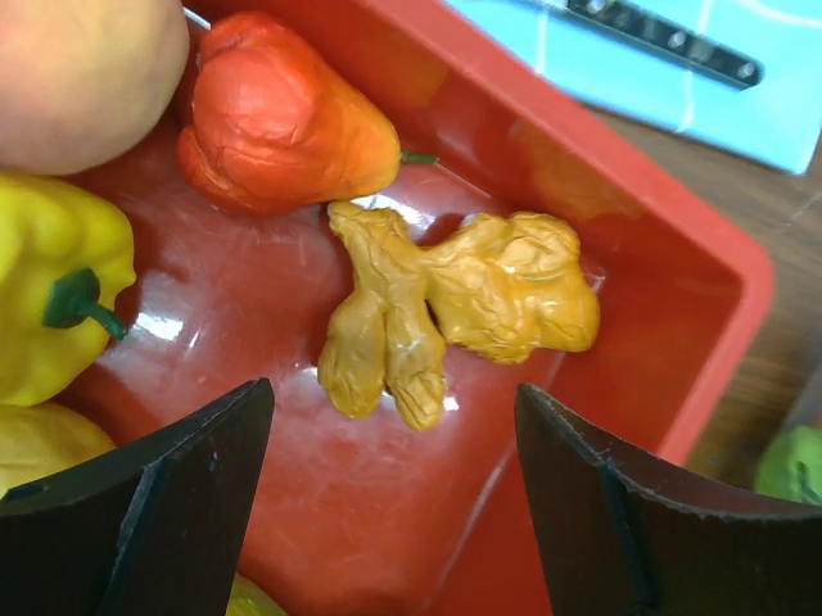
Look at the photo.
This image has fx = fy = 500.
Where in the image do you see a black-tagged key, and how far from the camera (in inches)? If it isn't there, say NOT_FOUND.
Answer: NOT_FOUND
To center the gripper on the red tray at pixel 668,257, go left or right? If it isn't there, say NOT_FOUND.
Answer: right
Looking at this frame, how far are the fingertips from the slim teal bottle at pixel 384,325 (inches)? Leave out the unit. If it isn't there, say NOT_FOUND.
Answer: NOT_FOUND
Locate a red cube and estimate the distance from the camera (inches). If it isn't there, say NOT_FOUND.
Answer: NOT_FOUND
